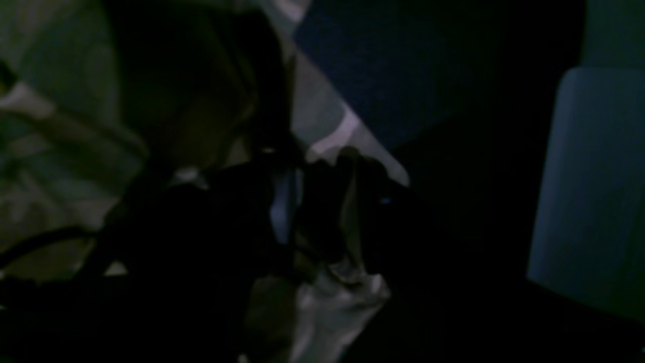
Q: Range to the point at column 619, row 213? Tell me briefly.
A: 14.5 inches, roughly.
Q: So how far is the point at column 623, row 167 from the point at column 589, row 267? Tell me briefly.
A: My estimate is 6.4 inches.
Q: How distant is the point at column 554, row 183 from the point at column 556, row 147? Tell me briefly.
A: That's roughly 2.3 inches.
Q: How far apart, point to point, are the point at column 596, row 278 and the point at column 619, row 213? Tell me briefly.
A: About 4.4 inches apart.
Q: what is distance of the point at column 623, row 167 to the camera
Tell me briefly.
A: Around 13.7 inches.
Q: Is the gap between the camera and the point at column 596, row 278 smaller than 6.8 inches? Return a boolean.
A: false
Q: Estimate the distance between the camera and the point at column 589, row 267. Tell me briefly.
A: I'd estimate 16.2 inches.
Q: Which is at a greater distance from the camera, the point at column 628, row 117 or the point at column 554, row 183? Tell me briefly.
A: The point at column 554, row 183 is more distant.
